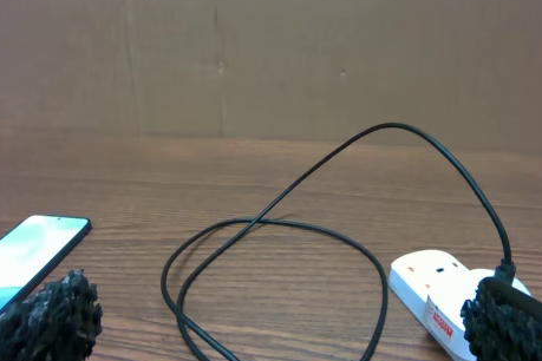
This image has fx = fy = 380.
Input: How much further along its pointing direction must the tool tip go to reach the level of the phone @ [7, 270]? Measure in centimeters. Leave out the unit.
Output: 19.8
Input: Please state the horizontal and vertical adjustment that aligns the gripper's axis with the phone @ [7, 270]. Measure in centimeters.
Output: left: 25.9, then down: 16.9
